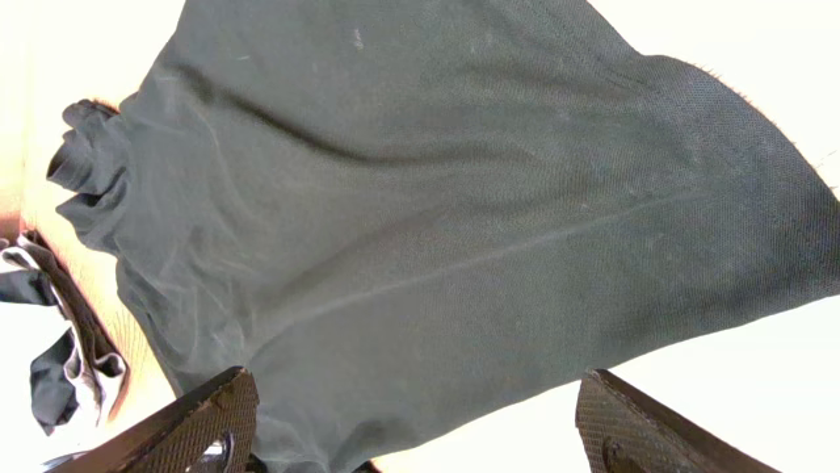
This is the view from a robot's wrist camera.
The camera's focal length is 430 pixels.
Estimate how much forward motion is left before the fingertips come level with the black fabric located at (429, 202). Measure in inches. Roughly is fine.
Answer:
about 7 inches
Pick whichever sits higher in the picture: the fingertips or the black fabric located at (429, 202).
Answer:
the black fabric located at (429, 202)
